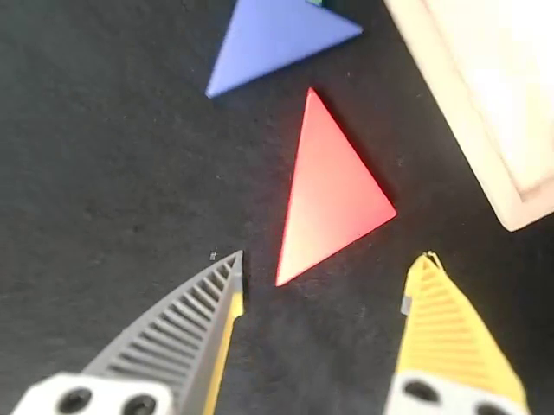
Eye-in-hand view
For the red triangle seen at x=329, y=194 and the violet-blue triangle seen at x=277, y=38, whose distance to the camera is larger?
The red triangle
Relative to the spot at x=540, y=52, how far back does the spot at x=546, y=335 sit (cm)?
Approx. 5.1 centimetres
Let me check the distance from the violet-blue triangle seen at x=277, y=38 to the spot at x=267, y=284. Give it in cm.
Approx. 11.2 centimetres
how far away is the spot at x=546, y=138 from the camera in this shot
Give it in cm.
Approx. 16.0 centimetres
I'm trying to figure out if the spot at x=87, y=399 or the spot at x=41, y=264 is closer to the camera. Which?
The spot at x=87, y=399
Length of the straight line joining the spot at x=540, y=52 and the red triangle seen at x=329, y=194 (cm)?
Approx. 9.6 centimetres
